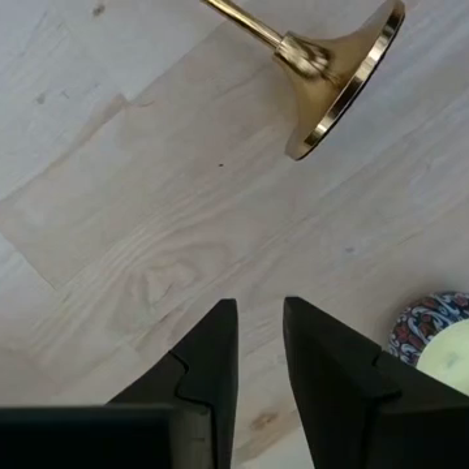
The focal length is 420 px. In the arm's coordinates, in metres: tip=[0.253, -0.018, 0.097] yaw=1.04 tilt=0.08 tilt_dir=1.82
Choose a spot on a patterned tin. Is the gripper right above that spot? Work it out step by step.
Patterned tin: at (463, 351)
Spot straight below the gripper: (227, 214)
Error right in the picture ≈ 0.113 m
Error up in the picture ≈ -0.061 m
Picture right, in the arm's axes = (cos(yaw), sin(yaw)) = (cos(1.04), sin(1.04)) = (0.506, 0.862)
Picture up, in the arm's axes = (-sin(yaw), cos(yaw)) = (-0.862, 0.506)
Move = error right * picture right + error up * picture up = 0.113 * (0.506, 0.862) + (-0.061) * (-0.862, 0.506) = (0.110, 0.067) m
New position = tip + move = (0.253, -0.018) + (0.110, 0.067) = (0.363, 0.049) m
Distance to move = sqrt(0.110^2 + 0.067^2) = 0.129 m
Lined up (within 0.02 m)? 0.129 >= 0.02, so no
